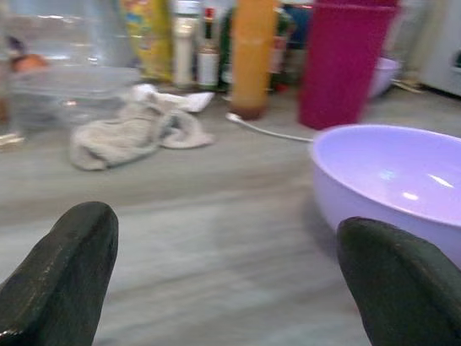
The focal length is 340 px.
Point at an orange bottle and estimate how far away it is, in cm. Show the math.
Pixel: (254, 21)
Edges: (233, 56), (269, 61)
Span in the image = sqrt((269 - 233)**2 + (61 - 56)**2) = 36 px
Physical span ~ 4.5 cm
Depth = focal length * physical span / span in the image = 340 * 4.5 / 36 = 42.5 cm
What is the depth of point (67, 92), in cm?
37.6
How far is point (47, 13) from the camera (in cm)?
53.6
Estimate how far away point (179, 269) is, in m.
0.212
